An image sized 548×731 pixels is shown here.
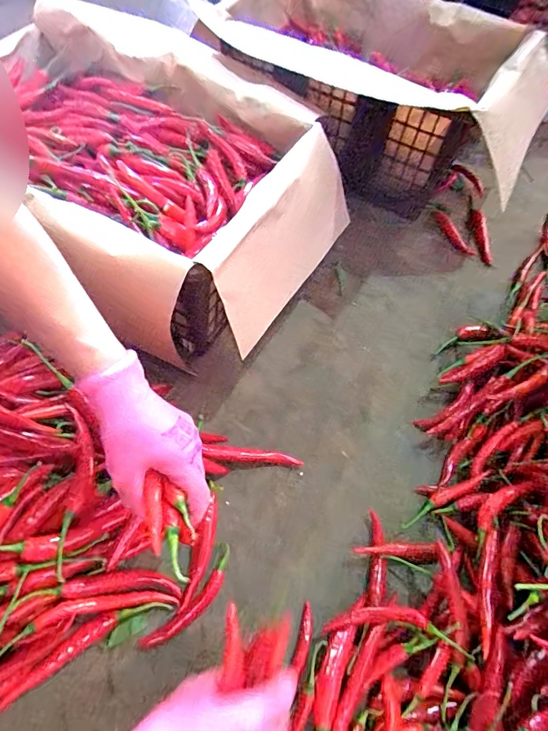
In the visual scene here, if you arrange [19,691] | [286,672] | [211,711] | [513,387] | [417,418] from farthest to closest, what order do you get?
[417,418] > [513,387] > [19,691] > [286,672] > [211,711]

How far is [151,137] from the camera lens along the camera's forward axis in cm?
57.8

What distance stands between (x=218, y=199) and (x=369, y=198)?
0.393 metres

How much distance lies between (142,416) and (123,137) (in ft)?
1.325

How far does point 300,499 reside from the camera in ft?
1.710

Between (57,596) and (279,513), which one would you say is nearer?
(57,596)

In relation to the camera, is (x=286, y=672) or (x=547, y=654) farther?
(x=547, y=654)

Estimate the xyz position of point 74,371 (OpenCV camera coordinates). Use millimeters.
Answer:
(-164, 5, 356)

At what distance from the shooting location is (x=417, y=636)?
42.8 cm

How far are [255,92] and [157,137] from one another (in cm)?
14.8

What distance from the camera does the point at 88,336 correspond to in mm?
355

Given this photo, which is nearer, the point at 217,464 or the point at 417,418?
the point at 217,464

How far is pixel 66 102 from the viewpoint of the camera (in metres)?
0.616

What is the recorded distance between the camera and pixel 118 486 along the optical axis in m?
0.363

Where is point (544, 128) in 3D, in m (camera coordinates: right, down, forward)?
(0.629, -0.551, 1.003)

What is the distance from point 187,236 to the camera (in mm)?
497

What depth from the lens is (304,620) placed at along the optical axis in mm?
447

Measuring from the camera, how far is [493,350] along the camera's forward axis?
0.573m

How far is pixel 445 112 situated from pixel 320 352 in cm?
37.2

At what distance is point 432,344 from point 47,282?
521 millimetres

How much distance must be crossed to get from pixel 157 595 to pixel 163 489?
0.531 ft

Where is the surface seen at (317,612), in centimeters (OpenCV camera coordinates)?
(4.7, 26.4, 46.1)

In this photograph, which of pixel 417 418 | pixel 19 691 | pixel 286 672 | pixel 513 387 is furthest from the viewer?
pixel 417 418
